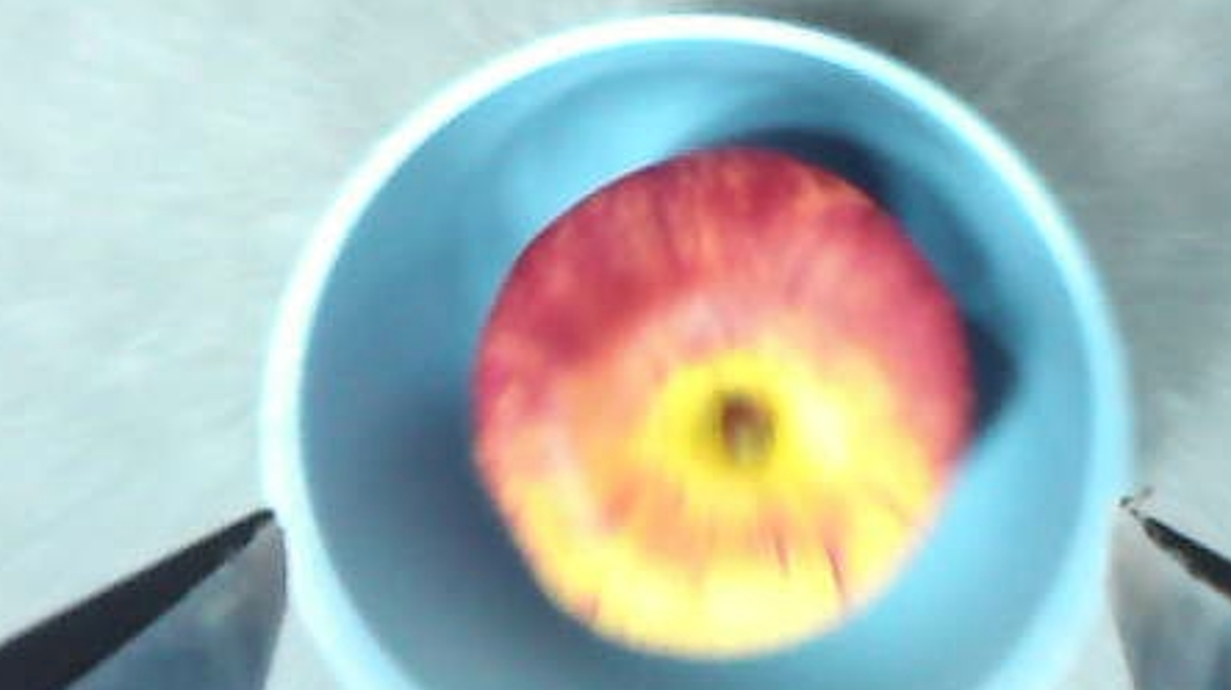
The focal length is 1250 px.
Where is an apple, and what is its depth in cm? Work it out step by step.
Pixel: (725, 375)
Opposite edges: (503, 518), (943, 289)
Size in the image = √((943 − 503)² + (518 − 289)²) = 496 px
Actual size ≈ 6.8 cm
Distance = focal length × actual size / size in the image = 1250 × 6.8 / 496 = 17.1 cm
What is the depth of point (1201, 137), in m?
0.221
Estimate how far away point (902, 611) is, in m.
0.204
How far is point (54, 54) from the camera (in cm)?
22.8
